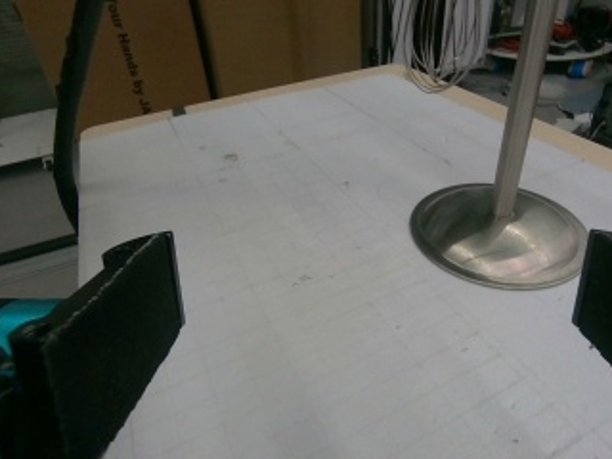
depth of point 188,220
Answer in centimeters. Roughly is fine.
Approximately 40 cm.
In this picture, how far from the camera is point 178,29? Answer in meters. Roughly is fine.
About 1.54 m from the camera.
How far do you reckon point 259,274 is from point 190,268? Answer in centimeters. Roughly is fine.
About 6 cm, straight-line.
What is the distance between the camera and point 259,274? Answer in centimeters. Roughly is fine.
33 cm or so.
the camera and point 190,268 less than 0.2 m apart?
nope
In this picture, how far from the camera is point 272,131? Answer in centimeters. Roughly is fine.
The camera is 56 cm from point 272,131.
